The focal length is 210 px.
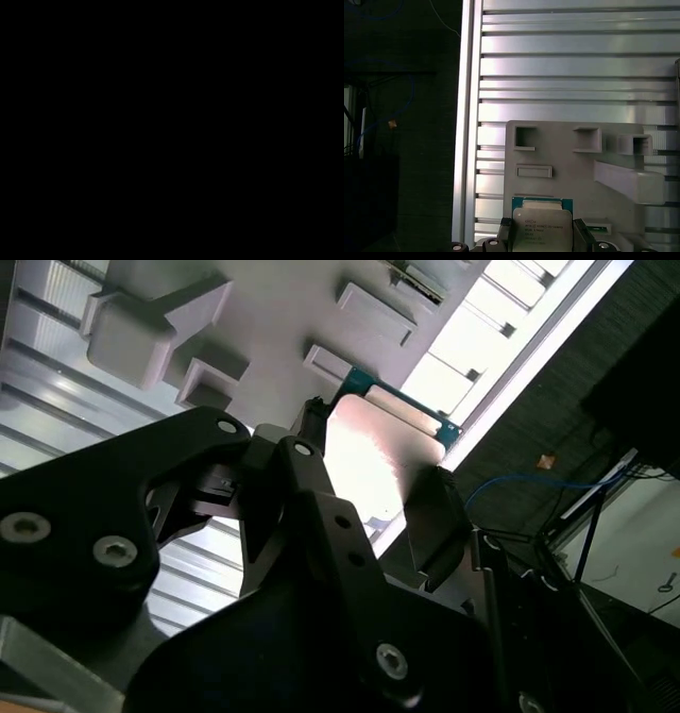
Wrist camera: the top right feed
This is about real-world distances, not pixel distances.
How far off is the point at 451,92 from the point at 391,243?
0.93m

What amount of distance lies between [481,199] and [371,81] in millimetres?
1254

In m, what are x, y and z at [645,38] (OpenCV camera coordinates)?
(0.216, -0.147, 0.335)

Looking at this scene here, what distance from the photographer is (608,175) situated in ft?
0.87

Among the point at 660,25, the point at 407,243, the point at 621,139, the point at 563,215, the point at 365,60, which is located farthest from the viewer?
the point at 365,60

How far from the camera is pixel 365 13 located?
51.18 inches

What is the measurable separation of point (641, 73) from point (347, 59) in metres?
1.59

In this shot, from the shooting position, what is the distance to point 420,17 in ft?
4.14

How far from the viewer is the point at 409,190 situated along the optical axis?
1186 millimetres

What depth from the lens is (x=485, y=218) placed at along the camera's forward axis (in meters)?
0.34

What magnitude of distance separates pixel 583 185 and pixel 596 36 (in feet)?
0.80

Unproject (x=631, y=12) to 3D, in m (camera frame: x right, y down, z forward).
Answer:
(0.196, -0.192, 0.339)

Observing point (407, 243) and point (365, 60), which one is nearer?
point (407, 243)

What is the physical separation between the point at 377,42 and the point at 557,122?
4.623ft

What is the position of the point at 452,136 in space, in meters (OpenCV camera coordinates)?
(-0.345, 0.047, 1.194)

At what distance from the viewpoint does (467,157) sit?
0.35 metres

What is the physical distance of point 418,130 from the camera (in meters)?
1.21

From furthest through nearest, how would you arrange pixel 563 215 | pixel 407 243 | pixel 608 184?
pixel 407 243, pixel 608 184, pixel 563 215

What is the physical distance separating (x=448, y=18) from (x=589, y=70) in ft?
3.91

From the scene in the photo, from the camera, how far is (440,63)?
122.9cm

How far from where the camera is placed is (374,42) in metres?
1.27

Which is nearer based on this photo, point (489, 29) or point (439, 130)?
point (489, 29)

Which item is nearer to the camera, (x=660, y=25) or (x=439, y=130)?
(x=660, y=25)
